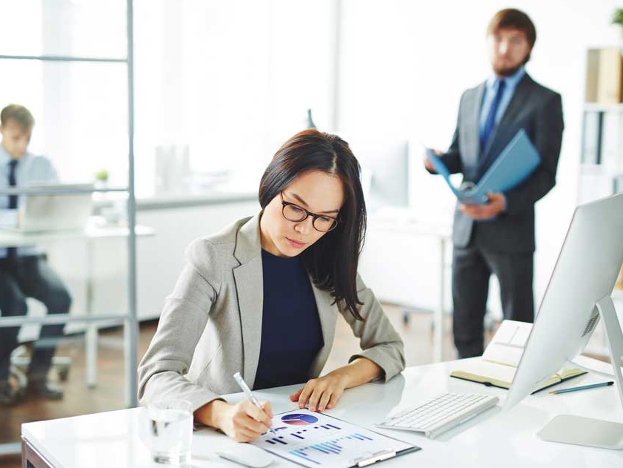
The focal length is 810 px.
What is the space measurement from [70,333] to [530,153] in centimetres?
197

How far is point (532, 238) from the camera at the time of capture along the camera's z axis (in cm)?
326

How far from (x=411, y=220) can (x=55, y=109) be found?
2144mm

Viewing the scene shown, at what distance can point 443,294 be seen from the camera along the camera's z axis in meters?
4.46

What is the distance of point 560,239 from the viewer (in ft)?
16.8

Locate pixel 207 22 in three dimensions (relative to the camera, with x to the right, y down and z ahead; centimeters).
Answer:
(-71, -143, 549)

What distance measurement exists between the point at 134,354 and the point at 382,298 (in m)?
3.11

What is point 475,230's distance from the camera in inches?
130

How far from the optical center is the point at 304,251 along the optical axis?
77.1 inches

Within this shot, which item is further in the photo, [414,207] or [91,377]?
[414,207]

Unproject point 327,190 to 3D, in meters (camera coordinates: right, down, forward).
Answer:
(0.03, -0.09, 1.76)

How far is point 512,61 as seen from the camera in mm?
3238

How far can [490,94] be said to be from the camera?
335 centimetres

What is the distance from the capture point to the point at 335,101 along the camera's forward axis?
6.38 meters

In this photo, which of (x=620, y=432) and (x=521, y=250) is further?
(x=521, y=250)

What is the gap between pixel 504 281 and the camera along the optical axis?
3.23 metres

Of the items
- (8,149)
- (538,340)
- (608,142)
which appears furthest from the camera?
(608,142)

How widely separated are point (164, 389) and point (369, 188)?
2.72 m

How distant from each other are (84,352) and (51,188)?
27.7 inches

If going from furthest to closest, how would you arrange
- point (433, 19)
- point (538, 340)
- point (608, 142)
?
point (433, 19) > point (608, 142) > point (538, 340)

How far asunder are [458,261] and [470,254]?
0.22 feet

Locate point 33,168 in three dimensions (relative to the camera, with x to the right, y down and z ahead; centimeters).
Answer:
(-108, -25, 316)

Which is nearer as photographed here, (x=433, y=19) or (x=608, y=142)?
(x=608, y=142)
